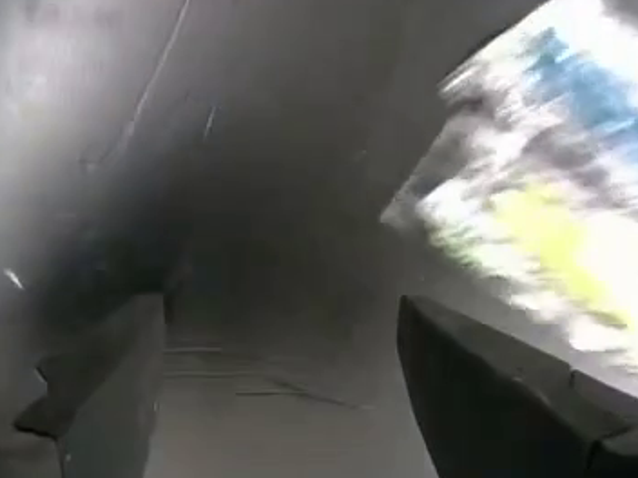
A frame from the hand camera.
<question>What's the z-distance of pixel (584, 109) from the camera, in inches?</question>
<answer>Approx. 5.1 in</answer>
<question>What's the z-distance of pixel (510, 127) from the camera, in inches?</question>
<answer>Approx. 4.9 in</answer>
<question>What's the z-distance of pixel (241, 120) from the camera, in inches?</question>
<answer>Approx. 4.4 in</answer>
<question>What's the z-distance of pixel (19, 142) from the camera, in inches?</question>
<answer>Approx. 4.0 in</answer>
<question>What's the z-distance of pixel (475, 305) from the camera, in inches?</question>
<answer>Approx. 5.1 in</answer>
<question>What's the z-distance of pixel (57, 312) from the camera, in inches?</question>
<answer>Approx. 4.2 in</answer>
